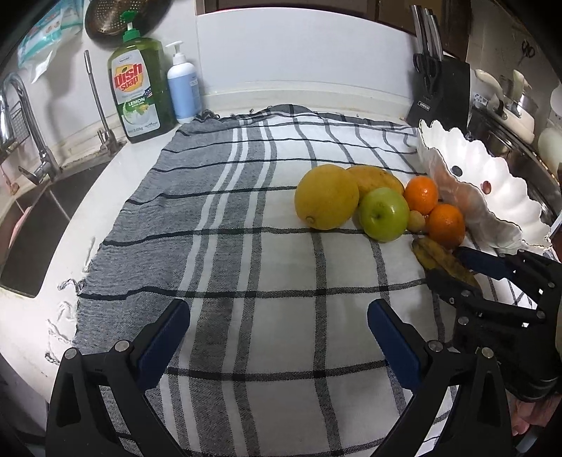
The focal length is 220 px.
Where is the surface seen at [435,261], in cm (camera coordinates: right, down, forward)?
(13.7, 2.0, 15.1)

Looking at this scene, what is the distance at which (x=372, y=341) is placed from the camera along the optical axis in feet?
0.439

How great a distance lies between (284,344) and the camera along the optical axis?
0.136 metres

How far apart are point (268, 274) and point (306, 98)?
1.407ft

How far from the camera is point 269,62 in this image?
352 mm

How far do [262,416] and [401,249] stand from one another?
184mm

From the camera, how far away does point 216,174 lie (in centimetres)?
25.3

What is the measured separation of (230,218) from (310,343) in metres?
0.135

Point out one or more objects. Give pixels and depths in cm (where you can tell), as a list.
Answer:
- bowl (492, 197)
- fruit (327, 197): 16.2 cm
- blue pump bottle (183, 84): 30.9 cm
- sink (32, 225)
- green dish soap bottle (141, 88): 26.3 cm
- black knife block (443, 88)

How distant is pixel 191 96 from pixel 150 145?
0.127 meters

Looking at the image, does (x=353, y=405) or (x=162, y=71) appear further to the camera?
(x=162, y=71)

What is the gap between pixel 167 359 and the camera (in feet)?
0.245

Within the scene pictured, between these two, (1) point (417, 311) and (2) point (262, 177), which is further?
(2) point (262, 177)

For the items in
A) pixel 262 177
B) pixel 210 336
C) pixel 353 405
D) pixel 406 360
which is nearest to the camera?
pixel 406 360

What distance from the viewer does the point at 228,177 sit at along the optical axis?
25.0 cm

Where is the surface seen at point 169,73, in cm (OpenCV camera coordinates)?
(-21.1, -32.1, 28.7)

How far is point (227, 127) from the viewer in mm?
337

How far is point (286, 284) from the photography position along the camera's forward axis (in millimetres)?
164
